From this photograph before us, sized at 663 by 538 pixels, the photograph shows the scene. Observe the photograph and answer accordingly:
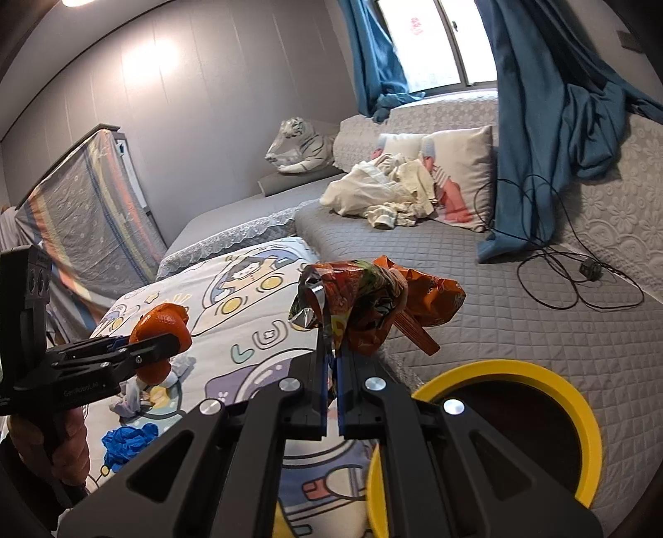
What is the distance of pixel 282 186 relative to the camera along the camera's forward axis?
2058mm

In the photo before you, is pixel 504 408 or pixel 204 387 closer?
pixel 504 408

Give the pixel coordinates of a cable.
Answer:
(580, 286)

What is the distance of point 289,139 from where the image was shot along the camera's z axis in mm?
1934

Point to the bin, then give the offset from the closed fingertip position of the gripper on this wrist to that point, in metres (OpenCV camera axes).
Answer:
(497, 371), offset (0.200, 0.087, 0.113)

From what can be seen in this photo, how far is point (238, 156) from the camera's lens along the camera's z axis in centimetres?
209.5

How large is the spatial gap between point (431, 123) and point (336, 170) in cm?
118.2

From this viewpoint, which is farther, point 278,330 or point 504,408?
point 278,330

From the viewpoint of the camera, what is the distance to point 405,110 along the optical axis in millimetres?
1238

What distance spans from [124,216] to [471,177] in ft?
7.35

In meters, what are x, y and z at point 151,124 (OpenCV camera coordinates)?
(-1.682, -1.353, 1.638)

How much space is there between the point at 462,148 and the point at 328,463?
946mm

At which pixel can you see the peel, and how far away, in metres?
(159, 331), 0.162 metres

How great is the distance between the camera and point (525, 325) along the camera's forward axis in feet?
1.26

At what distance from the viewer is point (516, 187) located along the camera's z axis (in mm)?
626

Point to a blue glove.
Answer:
(126, 441)

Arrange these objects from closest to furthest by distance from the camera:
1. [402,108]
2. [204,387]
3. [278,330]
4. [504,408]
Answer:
[504,408], [204,387], [278,330], [402,108]

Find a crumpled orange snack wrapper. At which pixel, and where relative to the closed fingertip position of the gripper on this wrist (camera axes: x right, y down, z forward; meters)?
(373, 306), offset (0.019, -0.018, -0.007)

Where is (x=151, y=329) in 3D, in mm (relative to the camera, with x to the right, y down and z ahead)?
(-140, 47, 159)

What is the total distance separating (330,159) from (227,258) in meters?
1.78

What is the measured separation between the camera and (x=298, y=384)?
7.9 cm

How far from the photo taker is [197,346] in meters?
0.38
